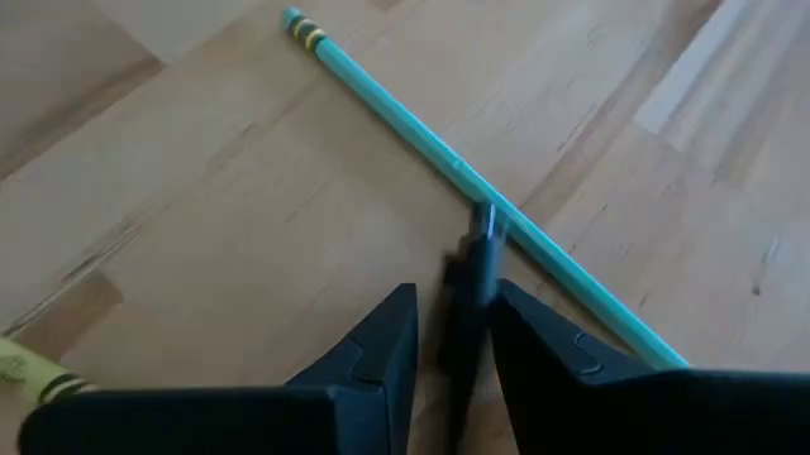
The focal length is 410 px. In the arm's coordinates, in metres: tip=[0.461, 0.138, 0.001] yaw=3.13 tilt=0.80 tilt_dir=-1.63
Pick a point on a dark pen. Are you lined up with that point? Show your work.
Dark pen: at (471, 285)
Spot straight below the gripper: (451, 298)
Offset right in the image ≈ 0.005 m
Offset up in the image ≈ 0.002 m
Image right, in the arm's axes = (cos(yaw), sin(yaw)) = (cos(3.13), sin(3.13)) = (-1.000, 0.012)
Image up, in the arm's axes = (-sin(yaw), cos(yaw)) = (-0.012, -1.000)
Move = offset right * image right + offset up * image up = 0.005 * (-1.000, 0.012) + 0.002 * (-0.012, -1.000) = (-0.005, -0.002) m
Goal = tip + move = (0.461, 0.138) + (-0.005, -0.002) = (0.456, 0.136) m
Length of the move = sqrt((-0.005)^2 + (-0.002)^2) = 0.005 m
Lined up (within 0.02 m)? 0.005 < 0.02, so yes
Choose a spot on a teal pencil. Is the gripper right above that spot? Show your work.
Teal pencil: at (414, 123)
Spot straight below the gripper: (451, 298)
Offset right in the image ≈ -0.010 m
Offset up in the image ≈ 0.050 m
Image right, in the arm's axes = (cos(yaw), sin(yaw)) = (cos(3.13), sin(3.13)) = (-1.000, 0.012)
Image up, in the arm's axes = (-sin(yaw), cos(yaw)) = (-0.012, -1.000)
Move = offset right * image right + offset up * image up = -0.010 * (-1.000, 0.012) + 0.050 * (-0.012, -1.000) = (0.009, -0.050) m
Goal = tip + move = (0.461, 0.138) + (0.009, -0.050) = (0.470, 0.088) m
Length of the move = sqrt(0.009^2 + (-0.050)^2) = 0.051 m
Lined up (within 0.02 m)? 0.051 >= 0.02, so no
